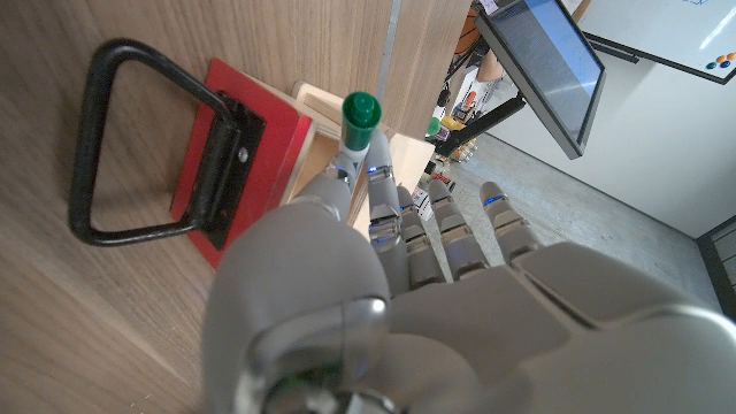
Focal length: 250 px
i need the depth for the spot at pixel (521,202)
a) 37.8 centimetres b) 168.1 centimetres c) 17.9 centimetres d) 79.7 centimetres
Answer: b
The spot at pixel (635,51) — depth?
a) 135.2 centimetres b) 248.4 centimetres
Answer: a
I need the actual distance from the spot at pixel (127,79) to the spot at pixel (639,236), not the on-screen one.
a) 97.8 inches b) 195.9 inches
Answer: a
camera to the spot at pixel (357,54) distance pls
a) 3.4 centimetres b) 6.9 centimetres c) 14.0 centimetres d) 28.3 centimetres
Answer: d
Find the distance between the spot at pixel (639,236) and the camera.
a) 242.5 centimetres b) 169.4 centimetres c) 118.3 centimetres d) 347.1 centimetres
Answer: b
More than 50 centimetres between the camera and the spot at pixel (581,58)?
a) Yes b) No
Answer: a
